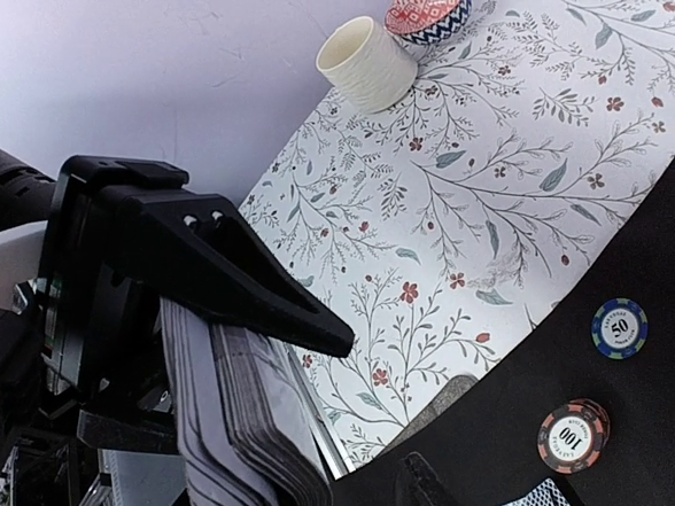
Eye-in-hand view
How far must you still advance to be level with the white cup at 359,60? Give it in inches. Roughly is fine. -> 15 in.
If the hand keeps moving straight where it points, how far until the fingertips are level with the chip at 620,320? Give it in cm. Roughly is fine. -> About 10 cm.
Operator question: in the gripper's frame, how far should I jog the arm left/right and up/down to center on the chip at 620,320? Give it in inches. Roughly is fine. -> In the gripper's frame, pointing the fingers straight at the chip at 620,320 calls for a shift of 8 in to the right and 1 in down.
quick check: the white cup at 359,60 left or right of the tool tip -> Looks like right.
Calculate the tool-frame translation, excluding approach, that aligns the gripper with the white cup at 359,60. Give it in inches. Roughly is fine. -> It's 2 in to the right and 5 in up in the gripper's frame.
